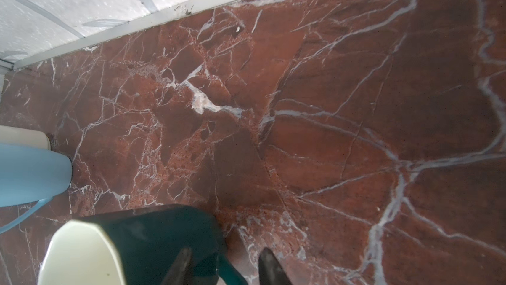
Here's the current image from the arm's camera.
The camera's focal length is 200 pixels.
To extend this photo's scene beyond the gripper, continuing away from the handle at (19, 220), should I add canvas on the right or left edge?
right
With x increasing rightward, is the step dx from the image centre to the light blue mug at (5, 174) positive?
no
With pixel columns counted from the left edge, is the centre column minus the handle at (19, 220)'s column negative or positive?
positive
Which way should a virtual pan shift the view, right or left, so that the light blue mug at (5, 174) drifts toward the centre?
left
